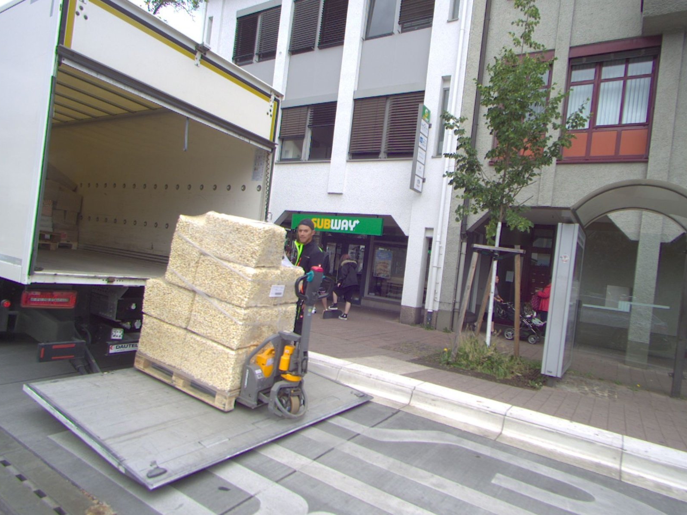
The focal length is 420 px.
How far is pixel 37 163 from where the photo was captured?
3547 mm

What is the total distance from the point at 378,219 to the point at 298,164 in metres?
3.38

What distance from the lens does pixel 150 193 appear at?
23.7 ft

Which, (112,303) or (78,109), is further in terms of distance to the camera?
(78,109)

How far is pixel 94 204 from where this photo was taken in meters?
8.15

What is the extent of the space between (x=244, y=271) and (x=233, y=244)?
239 mm

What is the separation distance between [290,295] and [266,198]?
1963 mm

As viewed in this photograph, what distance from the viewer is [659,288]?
9.51 m

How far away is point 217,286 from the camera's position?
3620 mm

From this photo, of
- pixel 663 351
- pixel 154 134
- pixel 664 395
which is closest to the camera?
pixel 664 395

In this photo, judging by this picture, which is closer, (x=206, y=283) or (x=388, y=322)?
(x=206, y=283)

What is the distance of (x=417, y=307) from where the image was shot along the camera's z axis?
417 inches

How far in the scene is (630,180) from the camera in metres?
4.90

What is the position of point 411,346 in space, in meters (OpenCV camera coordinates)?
(1.29, 1.60, 7.83)

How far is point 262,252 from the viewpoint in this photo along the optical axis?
3623mm

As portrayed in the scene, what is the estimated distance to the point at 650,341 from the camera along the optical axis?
25.5ft

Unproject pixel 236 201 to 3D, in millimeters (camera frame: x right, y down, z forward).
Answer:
(-1480, -743, 6010)

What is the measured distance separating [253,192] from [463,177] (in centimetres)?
304

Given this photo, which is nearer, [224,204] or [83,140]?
[224,204]

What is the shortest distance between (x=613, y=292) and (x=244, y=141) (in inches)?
374

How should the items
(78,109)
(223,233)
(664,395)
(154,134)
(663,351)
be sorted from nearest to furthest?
(223,233) < (664,395) < (154,134) < (78,109) < (663,351)

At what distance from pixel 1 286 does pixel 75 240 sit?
3290 mm

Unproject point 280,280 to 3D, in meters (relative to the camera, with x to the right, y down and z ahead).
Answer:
(-0.56, 0.20, 3.85)
